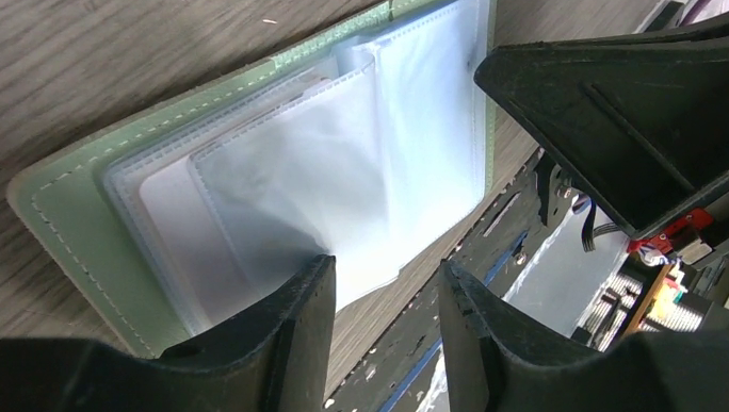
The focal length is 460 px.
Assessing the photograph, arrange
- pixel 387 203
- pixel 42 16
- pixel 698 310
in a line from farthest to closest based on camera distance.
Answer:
pixel 698 310, pixel 387 203, pixel 42 16

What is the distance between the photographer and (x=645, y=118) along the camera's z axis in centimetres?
14.3

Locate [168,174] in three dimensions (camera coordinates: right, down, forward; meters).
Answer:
(-0.041, -0.007, 0.099)

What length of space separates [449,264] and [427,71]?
6.2 centimetres

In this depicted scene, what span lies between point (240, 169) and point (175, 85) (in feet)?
0.07

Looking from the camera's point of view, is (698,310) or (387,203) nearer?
(387,203)

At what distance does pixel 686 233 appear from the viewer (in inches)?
5.66

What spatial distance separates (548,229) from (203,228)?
0.29 metres

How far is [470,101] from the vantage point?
0.17 metres

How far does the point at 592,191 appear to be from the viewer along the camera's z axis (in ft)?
0.51

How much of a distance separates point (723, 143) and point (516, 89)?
0.217 ft

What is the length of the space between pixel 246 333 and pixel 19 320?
5.2cm

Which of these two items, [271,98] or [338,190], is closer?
[271,98]

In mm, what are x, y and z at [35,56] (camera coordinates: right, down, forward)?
(-56, -26, 82)

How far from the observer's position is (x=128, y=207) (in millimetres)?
97

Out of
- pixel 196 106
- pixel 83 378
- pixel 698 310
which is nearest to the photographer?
pixel 83 378

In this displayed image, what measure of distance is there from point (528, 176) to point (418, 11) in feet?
0.54

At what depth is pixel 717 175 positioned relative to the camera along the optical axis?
13.3cm

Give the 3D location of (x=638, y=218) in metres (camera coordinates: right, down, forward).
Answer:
(0.092, 0.004, 0.148)

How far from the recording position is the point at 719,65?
130 millimetres

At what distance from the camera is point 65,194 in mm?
90

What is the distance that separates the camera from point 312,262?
139 mm

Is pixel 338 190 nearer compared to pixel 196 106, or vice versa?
pixel 196 106
